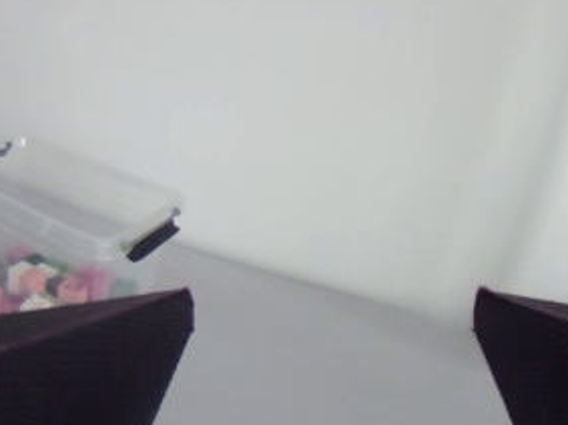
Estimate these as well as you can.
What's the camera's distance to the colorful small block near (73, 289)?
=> 37.2 cm
